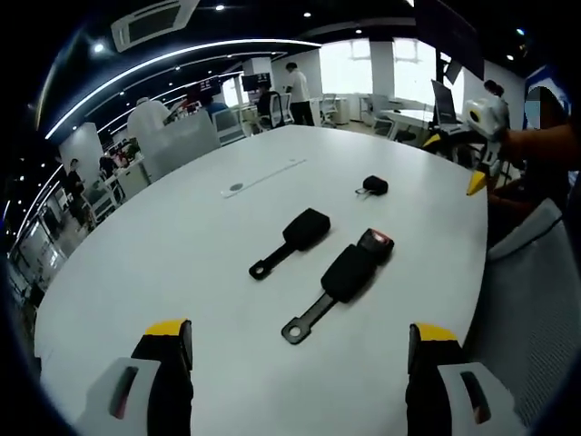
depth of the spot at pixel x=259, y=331 22.3 centimetres
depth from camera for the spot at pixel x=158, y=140 77.1 centimetres
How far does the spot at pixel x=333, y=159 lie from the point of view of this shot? 59.2 centimetres
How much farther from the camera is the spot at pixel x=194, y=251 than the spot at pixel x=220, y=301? 8.9 centimetres
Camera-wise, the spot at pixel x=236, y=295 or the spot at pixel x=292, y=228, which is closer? the spot at pixel x=236, y=295
